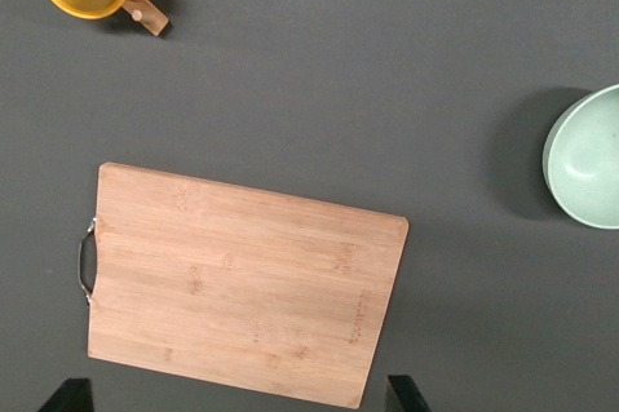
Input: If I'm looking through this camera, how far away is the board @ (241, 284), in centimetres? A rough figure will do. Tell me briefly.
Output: Estimated at 55 centimetres.
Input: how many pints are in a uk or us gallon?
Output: there are 8 pints in a gallon.
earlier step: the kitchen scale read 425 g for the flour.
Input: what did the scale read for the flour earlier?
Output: the scale read 425 g for the flour.
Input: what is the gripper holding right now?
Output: it isn't holding anything, its fingers are open and apart.
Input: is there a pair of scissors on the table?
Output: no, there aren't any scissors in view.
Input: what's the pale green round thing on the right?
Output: it's a bowl, partly cut off by the edge of the photo.
